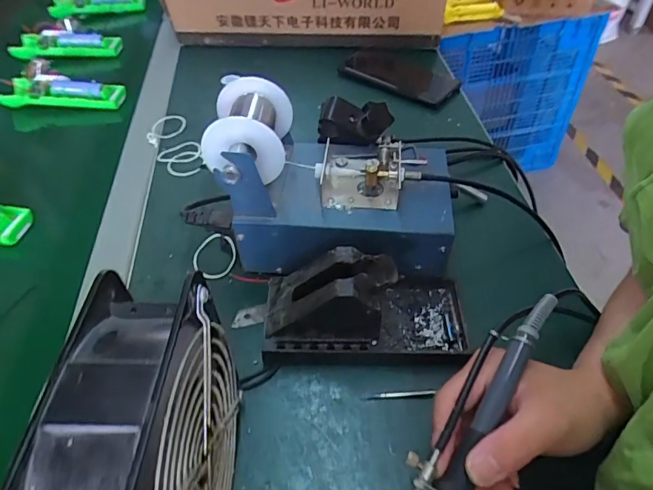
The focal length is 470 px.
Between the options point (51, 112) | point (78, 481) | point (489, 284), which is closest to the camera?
point (78, 481)

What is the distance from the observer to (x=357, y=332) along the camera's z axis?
363 mm

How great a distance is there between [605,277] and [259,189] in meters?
1.411

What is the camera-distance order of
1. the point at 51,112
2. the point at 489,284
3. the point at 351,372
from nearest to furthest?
the point at 351,372
the point at 489,284
the point at 51,112

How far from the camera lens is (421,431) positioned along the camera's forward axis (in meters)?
0.353

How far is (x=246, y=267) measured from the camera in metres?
0.428

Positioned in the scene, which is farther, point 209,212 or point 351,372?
point 209,212

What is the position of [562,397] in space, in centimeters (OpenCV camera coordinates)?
(13.9, 9.0, 27.8)

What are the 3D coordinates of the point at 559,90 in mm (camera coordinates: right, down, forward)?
(764, -507, 1541)

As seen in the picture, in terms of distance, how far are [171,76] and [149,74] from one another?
0.127ft

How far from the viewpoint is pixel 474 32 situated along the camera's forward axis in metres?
1.334

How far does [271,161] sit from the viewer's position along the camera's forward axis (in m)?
0.388

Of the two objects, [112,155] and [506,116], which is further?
[506,116]

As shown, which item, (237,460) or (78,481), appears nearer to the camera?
(78,481)

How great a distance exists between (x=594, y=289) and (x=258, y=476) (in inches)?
56.02

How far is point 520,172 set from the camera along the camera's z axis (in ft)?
1.905

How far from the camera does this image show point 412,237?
14.81 inches

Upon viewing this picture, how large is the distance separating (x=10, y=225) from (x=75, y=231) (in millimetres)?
807

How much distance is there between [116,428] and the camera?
191 mm

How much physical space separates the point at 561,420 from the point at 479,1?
55.23 inches

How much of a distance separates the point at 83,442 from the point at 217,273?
25.2cm

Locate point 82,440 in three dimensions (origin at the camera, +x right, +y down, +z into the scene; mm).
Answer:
(-98, 79, 189)

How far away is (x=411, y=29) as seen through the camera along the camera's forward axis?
740 mm
